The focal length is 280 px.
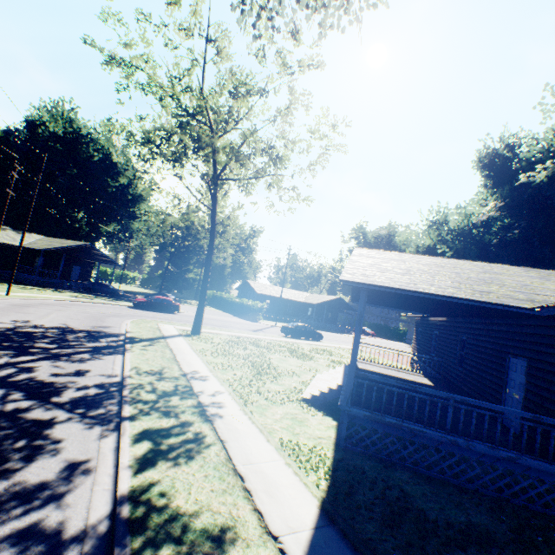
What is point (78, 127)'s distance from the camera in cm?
4800

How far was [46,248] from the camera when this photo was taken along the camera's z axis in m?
34.0

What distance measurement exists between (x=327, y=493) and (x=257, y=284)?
165 feet

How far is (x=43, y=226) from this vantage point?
47094 millimetres

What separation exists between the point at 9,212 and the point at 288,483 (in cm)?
5764

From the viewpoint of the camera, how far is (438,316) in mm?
17750

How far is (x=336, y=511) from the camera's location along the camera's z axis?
508 cm

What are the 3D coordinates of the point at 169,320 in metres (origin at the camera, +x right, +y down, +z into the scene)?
(-10.01, 3.98, 25.73)

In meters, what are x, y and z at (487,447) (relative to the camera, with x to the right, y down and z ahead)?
(5.01, 4.06, 6.61)

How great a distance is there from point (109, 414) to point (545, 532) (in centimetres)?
990

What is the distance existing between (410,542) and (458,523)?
5.18 ft

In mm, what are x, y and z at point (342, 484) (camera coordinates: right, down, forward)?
(1397, 4414, 5922)

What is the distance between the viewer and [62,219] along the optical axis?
158 feet

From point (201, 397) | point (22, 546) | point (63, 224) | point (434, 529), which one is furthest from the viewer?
point (63, 224)

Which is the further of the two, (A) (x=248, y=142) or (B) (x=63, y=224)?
(B) (x=63, y=224)

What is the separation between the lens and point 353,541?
4.34 metres

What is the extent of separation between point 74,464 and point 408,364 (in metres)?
27.0

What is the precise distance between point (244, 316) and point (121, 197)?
3955 centimetres

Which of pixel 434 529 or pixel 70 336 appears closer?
pixel 434 529

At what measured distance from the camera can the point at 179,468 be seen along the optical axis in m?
5.28

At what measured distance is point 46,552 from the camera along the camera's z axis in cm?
344

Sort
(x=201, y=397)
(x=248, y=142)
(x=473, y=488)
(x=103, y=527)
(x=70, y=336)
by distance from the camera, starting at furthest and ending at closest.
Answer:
(x=248, y=142) → (x=70, y=336) → (x=201, y=397) → (x=473, y=488) → (x=103, y=527)

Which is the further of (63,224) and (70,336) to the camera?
(63,224)
